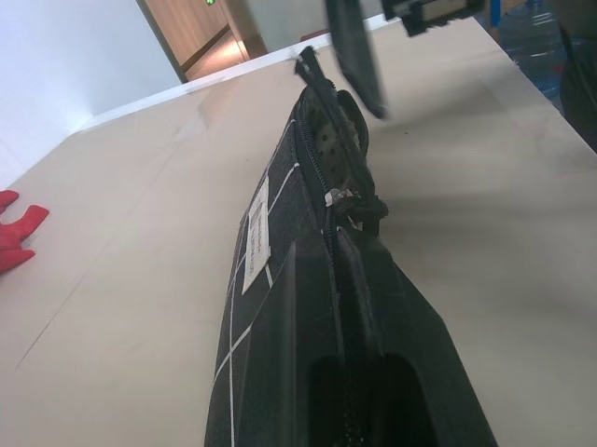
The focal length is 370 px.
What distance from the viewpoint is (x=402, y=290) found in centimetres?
6.9

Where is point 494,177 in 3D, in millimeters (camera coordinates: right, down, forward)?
(128, -29, 237)

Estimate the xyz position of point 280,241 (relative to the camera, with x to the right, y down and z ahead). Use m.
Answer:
(-0.006, 0.007, 0.128)

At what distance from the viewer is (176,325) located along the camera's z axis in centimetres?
24.3

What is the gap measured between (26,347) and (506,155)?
1.280 ft

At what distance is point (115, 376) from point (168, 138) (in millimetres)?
403

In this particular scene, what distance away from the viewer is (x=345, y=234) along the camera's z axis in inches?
3.31

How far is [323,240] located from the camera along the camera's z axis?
84 mm

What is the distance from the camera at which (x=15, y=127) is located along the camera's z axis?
75.5 centimetres

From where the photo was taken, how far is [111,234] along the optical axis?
38.3cm

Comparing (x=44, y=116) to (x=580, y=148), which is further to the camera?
(x=44, y=116)

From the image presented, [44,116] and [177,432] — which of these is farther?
[44,116]

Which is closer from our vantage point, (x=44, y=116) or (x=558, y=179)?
(x=558, y=179)

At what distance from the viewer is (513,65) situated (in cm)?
34.2

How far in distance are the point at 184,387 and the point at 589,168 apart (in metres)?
0.268

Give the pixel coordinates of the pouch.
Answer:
(281,241)

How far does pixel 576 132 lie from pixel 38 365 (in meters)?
0.414

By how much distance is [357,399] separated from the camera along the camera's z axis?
0.207 feet
